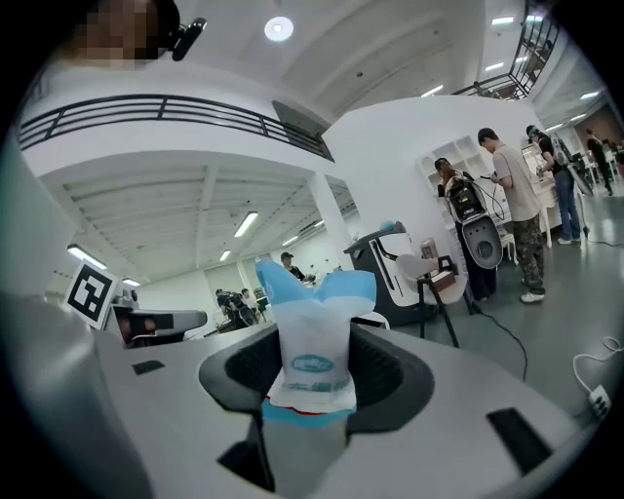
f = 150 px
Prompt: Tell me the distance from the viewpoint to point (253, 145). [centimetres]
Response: 160.2 centimetres or so.

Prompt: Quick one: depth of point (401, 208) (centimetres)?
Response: Looks like 239.2 centimetres.

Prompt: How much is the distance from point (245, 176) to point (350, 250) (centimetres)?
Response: Somewhere around 214.4 centimetres.

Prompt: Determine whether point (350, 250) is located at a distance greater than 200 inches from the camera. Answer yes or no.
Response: No.

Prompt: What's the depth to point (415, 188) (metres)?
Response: Maybe 2.142 metres.

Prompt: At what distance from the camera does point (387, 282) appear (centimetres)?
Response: 146.9 centimetres from the camera.

